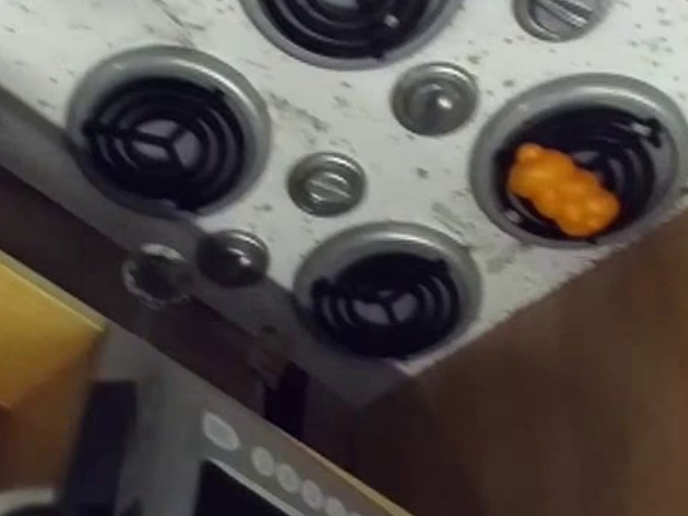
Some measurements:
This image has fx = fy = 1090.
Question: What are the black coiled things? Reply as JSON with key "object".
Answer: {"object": "stove burners"}

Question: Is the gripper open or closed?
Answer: I can't tell, because the gripper's jaws aren't clearly visible.

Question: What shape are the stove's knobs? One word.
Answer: Round

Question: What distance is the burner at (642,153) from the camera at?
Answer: Roughly 27.2 inches.

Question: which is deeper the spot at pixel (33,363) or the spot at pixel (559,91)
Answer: The spot at pixel (559,91).

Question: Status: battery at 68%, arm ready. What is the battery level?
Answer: The battery is at 68%.

